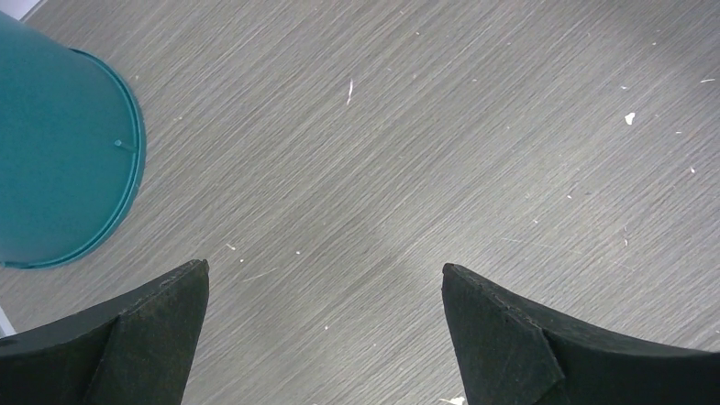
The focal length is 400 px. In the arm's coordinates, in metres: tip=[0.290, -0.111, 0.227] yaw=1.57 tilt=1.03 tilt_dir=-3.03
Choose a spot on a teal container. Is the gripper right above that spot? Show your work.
Teal container: at (43, 125)
Going straight down, the gripper lands at: (372, 276)
Gap right in the image ≈ -0.242 m
Gap up in the image ≈ 0.115 m
Image right, in the arm's axes = (cos(yaw), sin(yaw)) = (cos(1.57), sin(1.57)) = (0.001, 1.000)
Image up, in the arm's axes = (-sin(yaw), cos(yaw)) = (-1.000, 0.001)
Move = gap right × image right + gap up × image up = -0.242 × (0.001, 1.000) + 0.115 × (-1.000, 0.001) = (-0.115, -0.242) m
Goal = tip + move = (0.290, -0.111) + (-0.115, -0.242) = (0.175, -0.353) m
Length of the move = √((-0.115)² + (-0.242)²) = 0.268 m
Lined up (within 0.02 m)? 0.268 ≥ 0.02, so no
